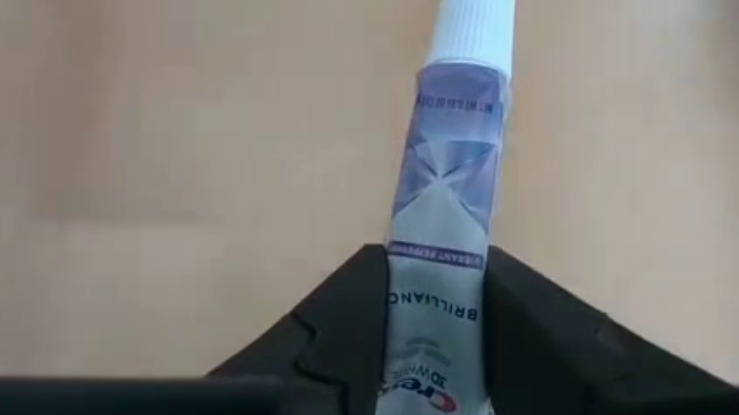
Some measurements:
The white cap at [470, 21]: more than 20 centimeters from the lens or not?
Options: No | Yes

No

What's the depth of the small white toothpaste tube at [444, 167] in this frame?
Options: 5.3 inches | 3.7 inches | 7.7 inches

3.7 inches

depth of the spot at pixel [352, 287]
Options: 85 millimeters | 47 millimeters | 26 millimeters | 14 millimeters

85 millimeters

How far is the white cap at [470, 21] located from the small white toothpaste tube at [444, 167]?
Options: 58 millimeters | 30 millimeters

30 millimeters

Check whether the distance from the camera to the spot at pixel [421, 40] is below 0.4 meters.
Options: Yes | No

Yes

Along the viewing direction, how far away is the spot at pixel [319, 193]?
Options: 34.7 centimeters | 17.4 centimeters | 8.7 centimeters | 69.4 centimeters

17.4 centimeters

